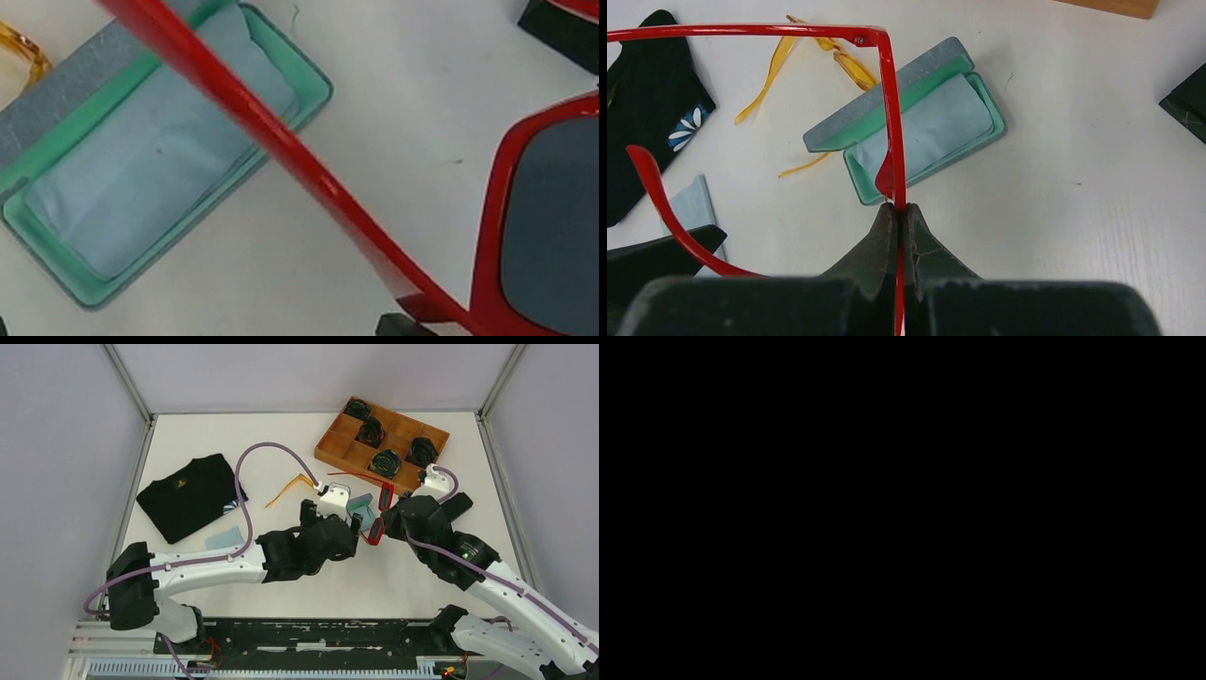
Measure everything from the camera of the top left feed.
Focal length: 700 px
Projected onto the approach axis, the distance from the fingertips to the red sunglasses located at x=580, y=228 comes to 0.018m.
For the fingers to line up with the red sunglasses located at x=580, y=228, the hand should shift 0.086m to the right.
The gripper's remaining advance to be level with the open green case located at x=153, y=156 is 0.164m.
